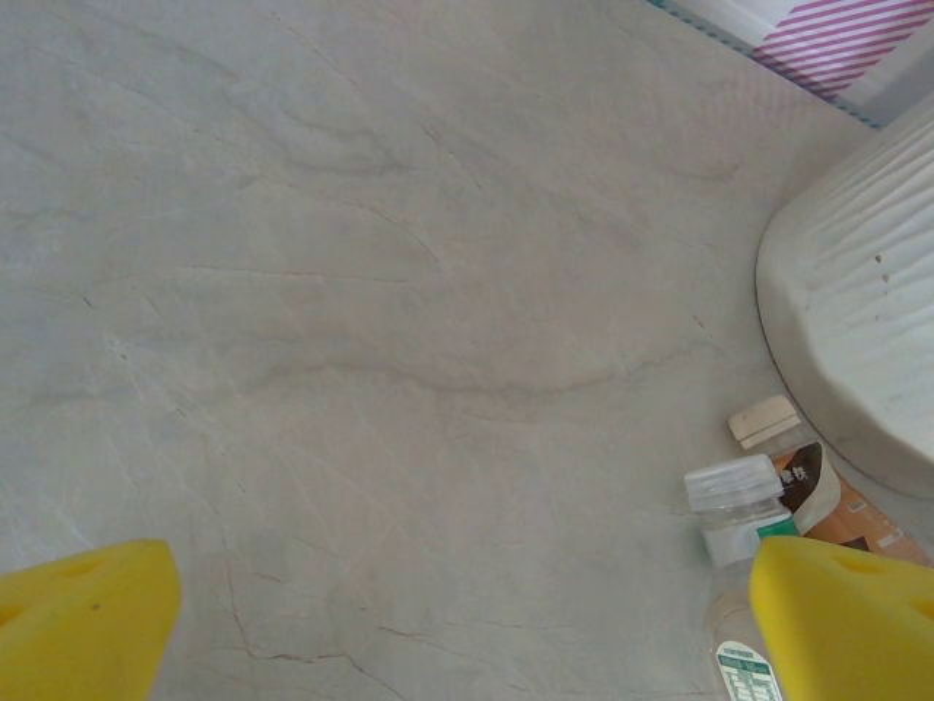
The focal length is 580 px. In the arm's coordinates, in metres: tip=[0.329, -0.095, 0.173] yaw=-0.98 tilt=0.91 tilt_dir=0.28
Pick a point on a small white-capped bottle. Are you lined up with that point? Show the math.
Small white-capped bottle: at (734, 495)
Where the gripper would land if lowered straight down: (321, 583)
Gap right in the image ≈ 0.175 m
Gap up in the image ≈ 0.035 m
Image right, in the arm's axes = (cos(yaw), sin(yaw)) = (cos(-0.98), sin(-0.98)) = (0.557, -0.830)
Image up, in the arm's axes = (-sin(yaw), cos(yaw)) = (0.830, 0.557)
Move = gap right · image right + gap up · image up = 0.175 · (0.557, -0.830) + 0.035 · (0.830, 0.557) = (0.127, -0.126) m
Target = tip + move = (0.329, -0.095) + (0.127, -0.126) = (0.456, -0.221) m
Distance to move = √(0.127² + (-0.126)²) = 0.179 m
Lined up (within 0.02 m)? 0.179 ≥ 0.02, so no
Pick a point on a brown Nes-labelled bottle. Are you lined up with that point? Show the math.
Brown Nes-labelled bottle: at (832, 511)
Where the gripper would land if lowered straight down: (321, 583)
Gap right in the image ≈ 0.230 m
Gap up in the image ≈ 0.029 m
Image right, in the arm's axes = (cos(yaw), sin(yaw)) = (cos(-0.98), sin(-0.98)) = (0.557, -0.830)
Image up, in the arm's axes = (-sin(yaw), cos(yaw)) = (0.830, 0.557)
Move = gap right · image right + gap up · image up = 0.230 · (0.557, -0.830) + 0.029 · (0.830, 0.557) = (0.152, -0.175) m
Target = tip + move = (0.329, -0.095) + (0.152, -0.175) = (0.481, -0.270) m
Distance to move = √(0.152² + (-0.175)²) = 0.232 m
Lined up (within 0.02 m)? 0.232 ≥ 0.02, so no
